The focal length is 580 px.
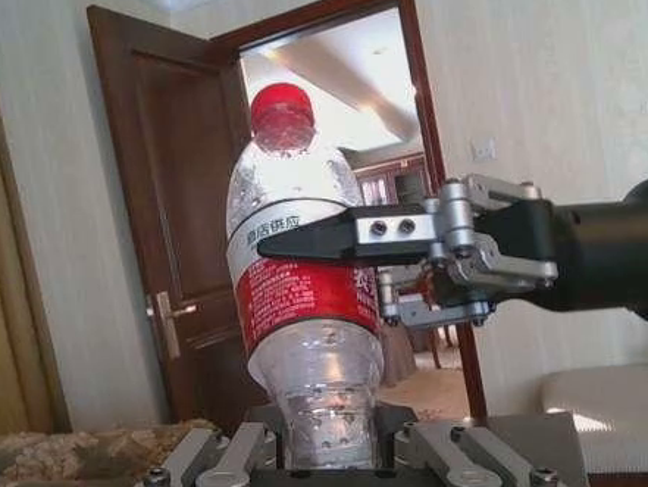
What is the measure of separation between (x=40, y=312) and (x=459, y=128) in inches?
80.22

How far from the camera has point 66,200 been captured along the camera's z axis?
2127mm

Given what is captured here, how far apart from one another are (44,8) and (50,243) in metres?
0.852

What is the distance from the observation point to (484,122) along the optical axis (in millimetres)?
2378

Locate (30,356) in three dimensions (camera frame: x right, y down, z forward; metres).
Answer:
(-1.353, 0.520, 2.570)

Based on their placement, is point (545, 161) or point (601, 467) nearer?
point (601, 467)

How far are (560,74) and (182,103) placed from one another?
4.823ft

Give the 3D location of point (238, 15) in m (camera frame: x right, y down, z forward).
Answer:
(-0.388, -1.025, 2.670)

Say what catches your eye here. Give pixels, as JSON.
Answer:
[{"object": "bottle", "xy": [306, 294]}]

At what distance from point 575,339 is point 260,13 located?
1.933m

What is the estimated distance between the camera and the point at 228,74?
104.02 inches

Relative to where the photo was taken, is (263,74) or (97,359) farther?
(263,74)

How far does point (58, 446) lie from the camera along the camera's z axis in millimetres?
1233

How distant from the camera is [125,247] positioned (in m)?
2.062

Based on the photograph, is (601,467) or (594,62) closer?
(601,467)

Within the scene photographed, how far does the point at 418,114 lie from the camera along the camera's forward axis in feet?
8.102

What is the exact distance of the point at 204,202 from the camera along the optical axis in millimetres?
2340

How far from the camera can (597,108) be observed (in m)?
2.261
